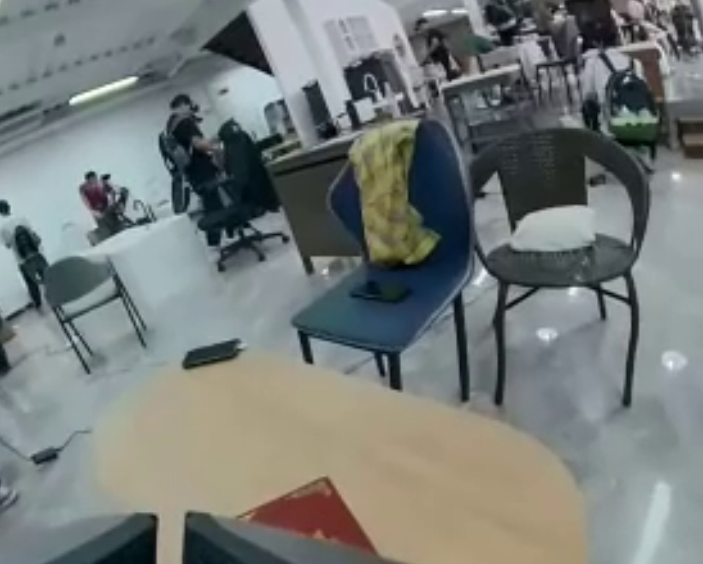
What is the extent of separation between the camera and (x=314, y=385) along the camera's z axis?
0.78 metres

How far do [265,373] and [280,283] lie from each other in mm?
1784

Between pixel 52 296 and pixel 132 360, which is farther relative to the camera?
pixel 132 360

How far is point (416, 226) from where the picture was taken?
3.898 ft

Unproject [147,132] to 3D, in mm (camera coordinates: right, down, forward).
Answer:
(-2671, -2221, 4811)

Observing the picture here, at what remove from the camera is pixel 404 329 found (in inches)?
38.18

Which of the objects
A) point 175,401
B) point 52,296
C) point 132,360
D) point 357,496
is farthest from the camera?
point 132,360

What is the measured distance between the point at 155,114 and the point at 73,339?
3.87 meters

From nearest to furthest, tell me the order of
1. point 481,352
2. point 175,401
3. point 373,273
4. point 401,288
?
point 175,401 → point 401,288 → point 373,273 → point 481,352

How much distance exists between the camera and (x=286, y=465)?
0.60 meters

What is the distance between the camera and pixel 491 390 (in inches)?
51.80

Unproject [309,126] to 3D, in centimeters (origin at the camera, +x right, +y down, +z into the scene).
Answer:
(-47.5, -211.6, 530.7)

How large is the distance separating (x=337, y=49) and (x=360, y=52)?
14.81 inches

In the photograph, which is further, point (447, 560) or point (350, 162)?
point (350, 162)

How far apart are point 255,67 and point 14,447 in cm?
612.3

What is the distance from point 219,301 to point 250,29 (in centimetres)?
461.8

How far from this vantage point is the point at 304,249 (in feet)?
8.12

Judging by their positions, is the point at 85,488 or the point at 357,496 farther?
the point at 85,488

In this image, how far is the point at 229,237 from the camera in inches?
139.16

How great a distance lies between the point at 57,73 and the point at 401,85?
4.30 metres

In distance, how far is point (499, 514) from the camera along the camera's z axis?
46.5 cm

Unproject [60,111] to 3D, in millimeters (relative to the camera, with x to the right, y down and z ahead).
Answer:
(-3566, -2451, 3963)

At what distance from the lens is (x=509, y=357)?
1442 mm
